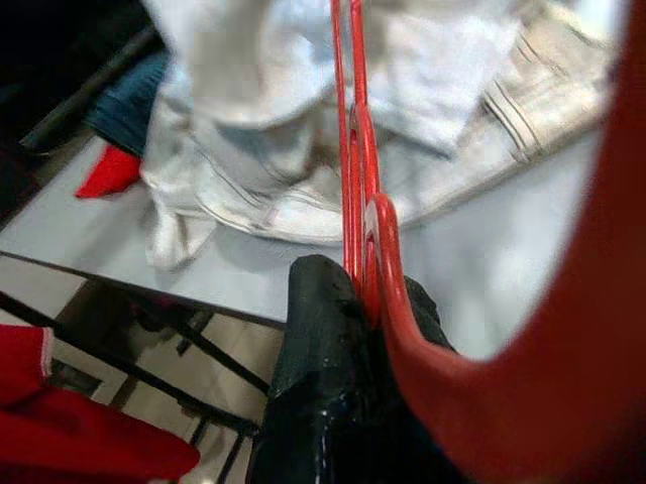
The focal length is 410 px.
- How far into the scene is the spot at pixel x=475, y=61, counting from the camera?
A: 110 millimetres
B: 215 millimetres
- B: 215 millimetres
- How far is the spot at pixel x=249, y=141 from me, looking through this camera?
A: 353 millimetres
B: 251 millimetres
- B: 251 millimetres
- Assess if the spot at pixel x=126, y=150 is at a larger distance from the camera than the spot at pixel x=425, y=109.
A: Yes
B: No
- A: Yes
- Camera distance of the spot at pixel x=505, y=364?
A: 67 millimetres
B: 45 millimetres
- A: 67 millimetres
- Say which is more distant from the camera: the spot at pixel x=219, y=201 or the spot at pixel x=79, y=215.
A: the spot at pixel x=219, y=201
B: the spot at pixel x=79, y=215
- B: the spot at pixel x=79, y=215
